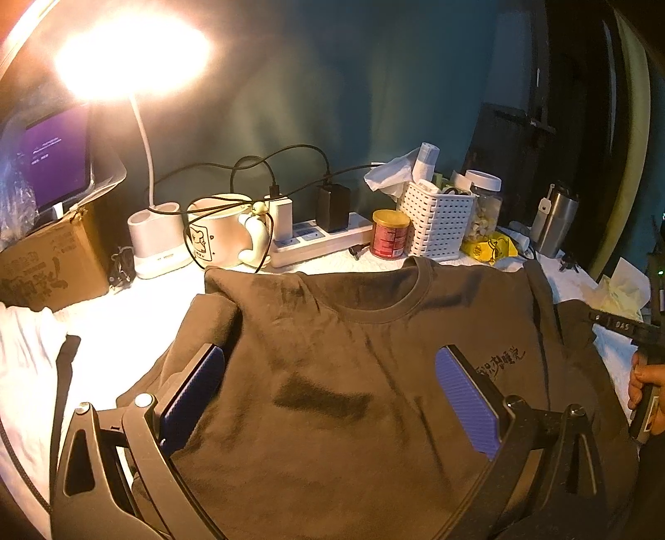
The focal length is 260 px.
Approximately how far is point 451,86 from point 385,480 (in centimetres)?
46.4

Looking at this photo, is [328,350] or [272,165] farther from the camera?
[272,165]

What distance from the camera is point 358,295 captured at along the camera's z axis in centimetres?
29.0

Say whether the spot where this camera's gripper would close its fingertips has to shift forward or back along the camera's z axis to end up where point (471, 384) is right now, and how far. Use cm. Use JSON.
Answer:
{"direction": "back", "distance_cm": 5.7}

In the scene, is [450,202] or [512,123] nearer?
[450,202]

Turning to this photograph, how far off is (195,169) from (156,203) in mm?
84

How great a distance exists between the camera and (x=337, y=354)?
0.219 m

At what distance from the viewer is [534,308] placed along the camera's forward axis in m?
0.268

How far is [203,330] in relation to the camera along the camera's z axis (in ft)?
0.670

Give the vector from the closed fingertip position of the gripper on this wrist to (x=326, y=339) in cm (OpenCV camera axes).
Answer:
(-0.4, 2.4, 10.1)

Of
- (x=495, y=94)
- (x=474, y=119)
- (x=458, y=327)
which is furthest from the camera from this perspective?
(x=495, y=94)

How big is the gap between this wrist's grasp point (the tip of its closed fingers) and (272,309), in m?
0.106

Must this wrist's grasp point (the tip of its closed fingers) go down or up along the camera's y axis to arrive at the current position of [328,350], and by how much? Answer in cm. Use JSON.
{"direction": "down", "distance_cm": 3.2}

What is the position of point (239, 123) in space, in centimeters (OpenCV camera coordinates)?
(-12.5, -20.7, 29.0)

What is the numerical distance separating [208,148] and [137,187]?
0.130 meters

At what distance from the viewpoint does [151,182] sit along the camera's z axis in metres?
0.293

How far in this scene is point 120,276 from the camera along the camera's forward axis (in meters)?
0.270

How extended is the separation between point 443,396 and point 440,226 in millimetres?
242

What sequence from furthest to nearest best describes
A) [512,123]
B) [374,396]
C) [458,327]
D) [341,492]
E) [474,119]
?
[512,123], [474,119], [458,327], [374,396], [341,492]

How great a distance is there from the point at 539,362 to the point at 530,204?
0.501m

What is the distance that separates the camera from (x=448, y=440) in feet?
0.540

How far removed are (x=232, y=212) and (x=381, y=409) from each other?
11.14 inches

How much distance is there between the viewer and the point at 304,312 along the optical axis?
25.0 cm

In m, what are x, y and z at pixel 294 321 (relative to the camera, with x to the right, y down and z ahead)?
(-0.033, 0.043, 0.230)

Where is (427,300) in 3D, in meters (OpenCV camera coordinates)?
(0.117, 0.031, 0.295)

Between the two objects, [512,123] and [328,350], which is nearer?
[328,350]

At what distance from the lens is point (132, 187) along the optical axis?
0.950 ft
